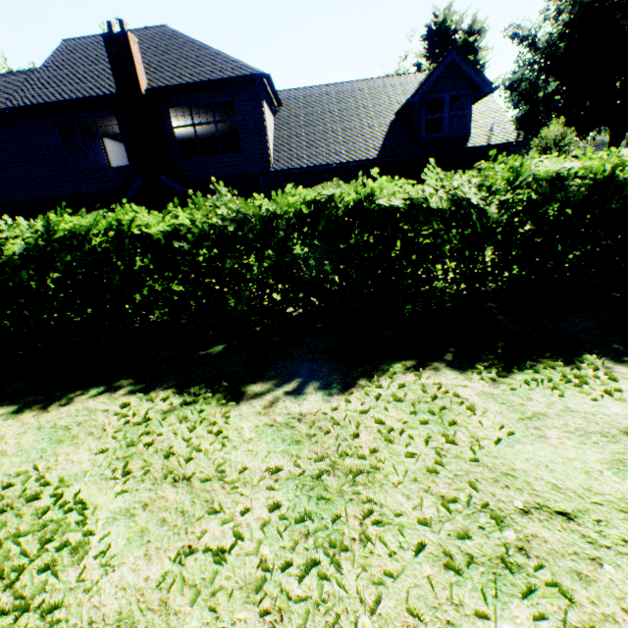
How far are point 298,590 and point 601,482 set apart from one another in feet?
7.42

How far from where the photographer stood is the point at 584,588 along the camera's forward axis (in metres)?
1.71

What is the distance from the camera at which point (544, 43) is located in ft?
151

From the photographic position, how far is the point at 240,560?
2232 mm

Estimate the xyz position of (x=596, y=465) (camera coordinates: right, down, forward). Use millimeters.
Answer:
(2167, 1165, 2412)

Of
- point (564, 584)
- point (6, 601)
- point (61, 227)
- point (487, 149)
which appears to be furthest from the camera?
point (487, 149)

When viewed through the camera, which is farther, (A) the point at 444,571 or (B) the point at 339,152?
(B) the point at 339,152

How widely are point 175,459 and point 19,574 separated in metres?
1.22

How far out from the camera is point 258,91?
12555mm

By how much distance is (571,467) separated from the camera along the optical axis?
2.42 meters

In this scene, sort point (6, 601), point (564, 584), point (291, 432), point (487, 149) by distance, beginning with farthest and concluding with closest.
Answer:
1. point (487, 149)
2. point (291, 432)
3. point (6, 601)
4. point (564, 584)

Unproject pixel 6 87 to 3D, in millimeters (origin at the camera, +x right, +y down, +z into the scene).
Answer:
(-13746, -10107, 14031)

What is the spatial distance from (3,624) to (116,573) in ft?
2.04

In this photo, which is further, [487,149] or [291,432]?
[487,149]

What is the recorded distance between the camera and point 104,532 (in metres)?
2.53

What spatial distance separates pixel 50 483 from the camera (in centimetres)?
286

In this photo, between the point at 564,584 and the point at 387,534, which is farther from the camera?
the point at 387,534

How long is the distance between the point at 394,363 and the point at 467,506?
2.10 m

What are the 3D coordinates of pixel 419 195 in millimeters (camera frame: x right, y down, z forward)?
(1625, -1821, 4836)

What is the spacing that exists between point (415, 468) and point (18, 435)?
4.31 metres

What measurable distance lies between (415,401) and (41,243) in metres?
6.64

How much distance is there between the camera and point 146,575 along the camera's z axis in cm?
221

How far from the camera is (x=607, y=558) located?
183 cm
